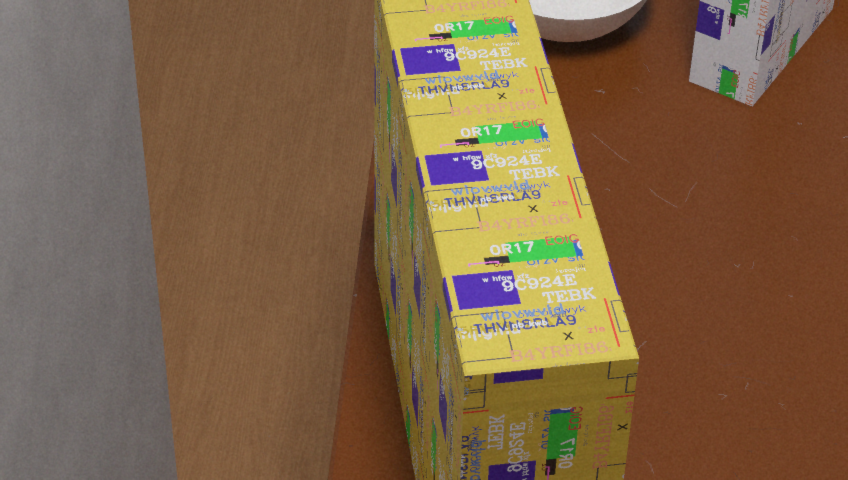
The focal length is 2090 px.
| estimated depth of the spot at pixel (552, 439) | 0.677m |
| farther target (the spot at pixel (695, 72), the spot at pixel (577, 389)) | The spot at pixel (695, 72) |
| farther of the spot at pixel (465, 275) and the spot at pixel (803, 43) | The spot at pixel (803, 43) |
